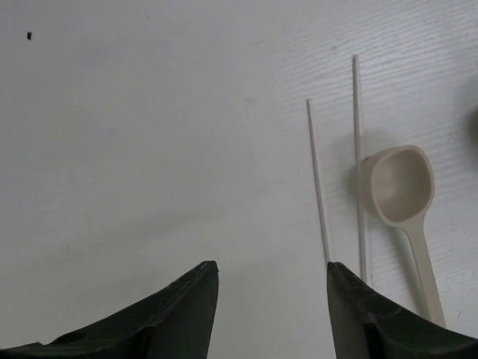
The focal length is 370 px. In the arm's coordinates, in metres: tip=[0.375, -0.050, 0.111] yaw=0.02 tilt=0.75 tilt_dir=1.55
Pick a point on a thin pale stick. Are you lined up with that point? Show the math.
Thin pale stick: at (323, 215)
Going straight down, the gripper lands at: (270, 232)
Error right in the image ~ 0.035 m
Error up in the image ~ 0.011 m
Image right, in the arm's axes = (cos(yaw), sin(yaw)) = (cos(0.02), sin(0.02)) = (1.000, 0.020)
Image up, in the arm's axes = (-sin(yaw), cos(yaw)) = (-0.020, 1.000)
Move = error right * image right + error up * image up = 0.035 * (1.000, 0.020) + 0.011 * (-0.020, 1.000) = (0.035, 0.012) m
New position = tip + move = (0.375, -0.050) + (0.035, 0.012) = (0.410, -0.038) m
Distance to move = sqrt(0.035**2 + 0.012**2) = 0.037 m
Lined up (within 0.02 m)? 0.037 >= 0.02, so no
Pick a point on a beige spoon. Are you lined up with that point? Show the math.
Beige spoon: at (398, 181)
Going straight down, the gripper lands at: (270, 232)
Error right in the image ~ 0.084 m
Error up in the image ~ 0.033 m
Image right, in the arm's axes = (cos(yaw), sin(yaw)) = (cos(0.02), sin(0.02)) = (1.000, 0.020)
Image up, in the arm's axes = (-sin(yaw), cos(yaw)) = (-0.020, 1.000)
Move = error right * image right + error up * image up = 0.084 * (1.000, 0.020) + 0.033 * (-0.020, 1.000) = (0.083, 0.035) m
New position = tip + move = (0.375, -0.050) + (0.083, 0.035) = (0.458, -0.015) m
Distance to move = sqrt(0.083**2 + 0.035**2) = 0.090 m
Lined up (within 0.02 m)? 0.090 >= 0.02, so no
